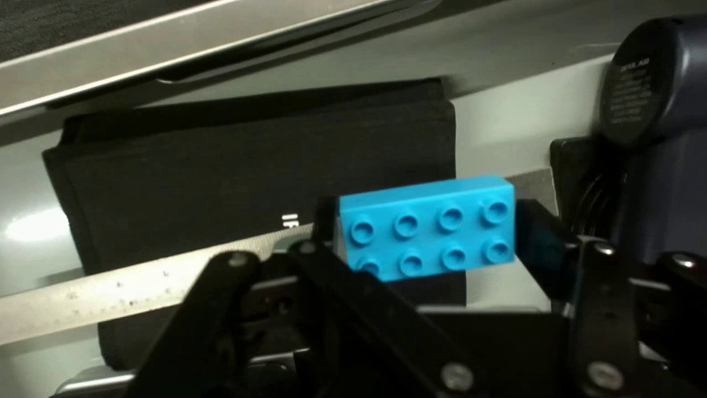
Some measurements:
Measure the width of the blue block @ <427, 243> from the image. Round it. Use a full sentence.
Answer:
The estimated width of the blue block @ <427, 243> is 0.04 m.
How far apart are the black sleeve @ <249, 155> and the blue block @ <427, 243> in real space, point to point? Round it. Use a full sentence.
Answer:
Measured point to point, the black sleeve @ <249, 155> and the blue block @ <427, 243> are 0.11 m apart.
How much length does the blue block @ <427, 243> have? Round it. Use a full sentence.
Answer:
The span of the blue block @ <427, 243> along its longest direction is 0.07 m.
